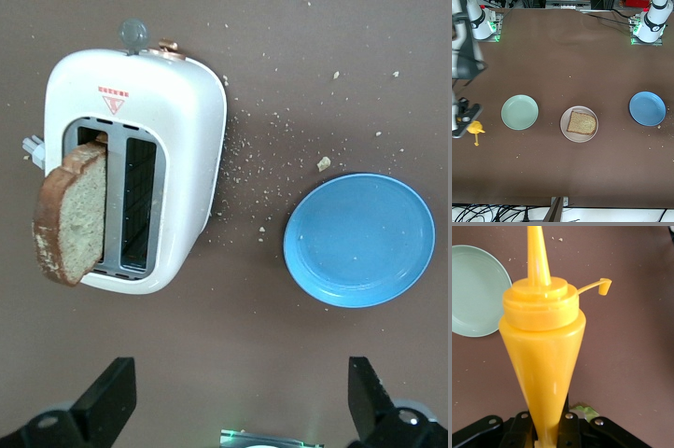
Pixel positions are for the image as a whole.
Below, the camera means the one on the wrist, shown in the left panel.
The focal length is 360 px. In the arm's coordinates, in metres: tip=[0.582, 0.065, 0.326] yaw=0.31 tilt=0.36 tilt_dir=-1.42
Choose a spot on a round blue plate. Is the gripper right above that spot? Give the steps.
Round blue plate: at (360, 240)
Where the gripper would land: (272, 165)
Error right in the picture: about 0.119 m
Error up in the picture: about -0.104 m
Picture right, in the arm's axes = (cos(yaw), sin(yaw)) = (cos(0.31), sin(0.31)) = (0.952, 0.305)
Picture up, in the arm's axes = (-sin(yaw), cos(yaw)) = (-0.305, 0.952)
Move = error right * picture right + error up * picture up = 0.119 * (0.952, 0.305) + (-0.104) * (-0.305, 0.952) = (0.145, -0.063) m
Target = tip + move = (0.582, 0.065) + (0.145, -0.063) = (0.727, 0.002) m
Distance to move = sqrt(0.145^2 + (-0.063)^2) = 0.158 m
Lined up (within 0.02 m)? 0.158 >= 0.02, so no
